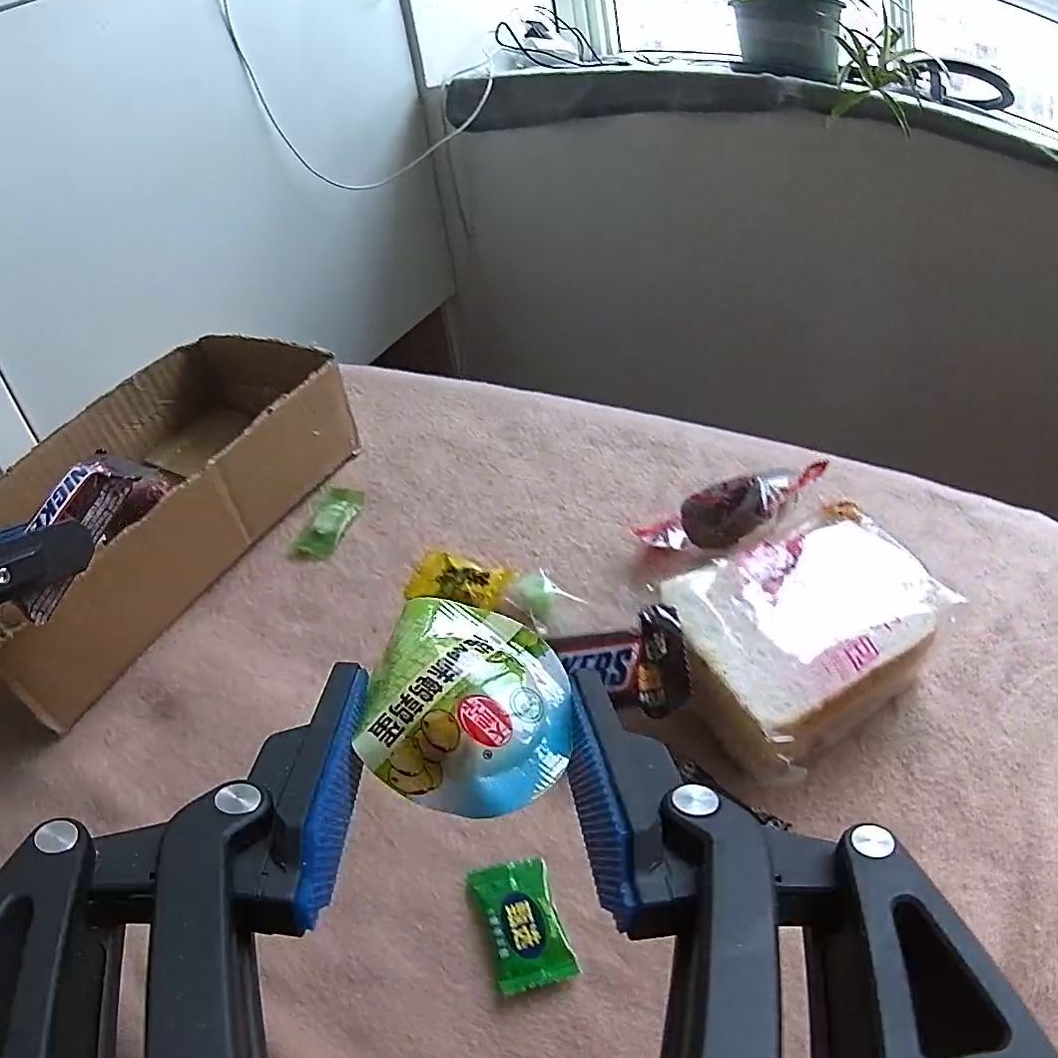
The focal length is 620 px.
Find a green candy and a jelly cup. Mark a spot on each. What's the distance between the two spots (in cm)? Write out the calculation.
Green candy: at (522, 925), depth ≈ 16.2 cm
Jelly cup: at (467, 721), depth ≈ 10.0 cm
Offset in the image plane ≈ 9.3 cm
Depth offset = 16.2 - 10.0 = 6.2 cm
Distance = sqrt(offset in the image plane^2 + depth offset^2) = sqrt(9.3^2 + 6.2^2) = 11.2 cm
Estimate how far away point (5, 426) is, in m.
0.362
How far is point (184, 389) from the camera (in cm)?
42.1
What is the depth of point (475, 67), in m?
0.664
